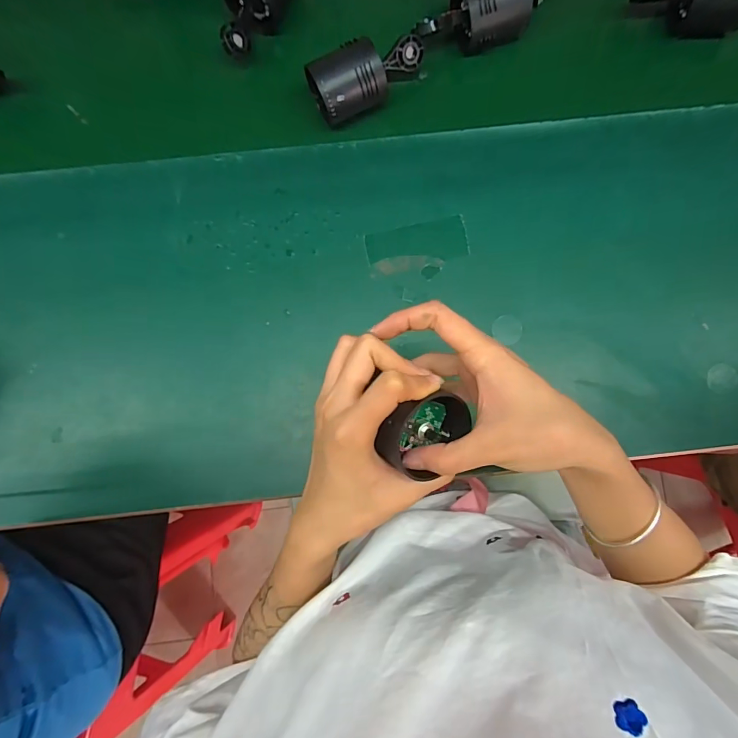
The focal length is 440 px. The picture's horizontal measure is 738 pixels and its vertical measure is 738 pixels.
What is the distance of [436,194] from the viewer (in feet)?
1.44

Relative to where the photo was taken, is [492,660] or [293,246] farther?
[293,246]

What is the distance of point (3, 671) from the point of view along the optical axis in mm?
471

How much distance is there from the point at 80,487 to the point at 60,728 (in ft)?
1.03

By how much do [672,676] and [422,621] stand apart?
12.8cm

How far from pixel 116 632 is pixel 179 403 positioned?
36.7 cm

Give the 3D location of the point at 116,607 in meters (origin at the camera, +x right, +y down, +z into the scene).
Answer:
(-0.335, 0.319, 0.606)

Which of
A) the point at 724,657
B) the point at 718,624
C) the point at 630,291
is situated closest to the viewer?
the point at 724,657

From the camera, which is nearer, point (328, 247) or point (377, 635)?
point (377, 635)

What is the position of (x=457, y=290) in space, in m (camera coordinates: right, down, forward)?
(0.090, -0.078, 0.428)

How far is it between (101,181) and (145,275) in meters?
0.11

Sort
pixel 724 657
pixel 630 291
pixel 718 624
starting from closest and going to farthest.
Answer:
pixel 724 657 < pixel 718 624 < pixel 630 291

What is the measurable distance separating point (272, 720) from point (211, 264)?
0.38 metres

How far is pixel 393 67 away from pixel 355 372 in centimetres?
36.3

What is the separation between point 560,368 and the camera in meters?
0.41

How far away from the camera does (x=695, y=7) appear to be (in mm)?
420

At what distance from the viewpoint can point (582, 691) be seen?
19.5 centimetres

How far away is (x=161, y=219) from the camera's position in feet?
1.49

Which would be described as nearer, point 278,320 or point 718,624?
point 718,624

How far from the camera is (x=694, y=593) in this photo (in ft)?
0.89

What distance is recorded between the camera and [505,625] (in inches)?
9.34

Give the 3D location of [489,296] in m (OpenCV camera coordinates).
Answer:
(0.121, -0.073, 0.426)

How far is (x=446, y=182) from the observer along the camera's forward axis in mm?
437
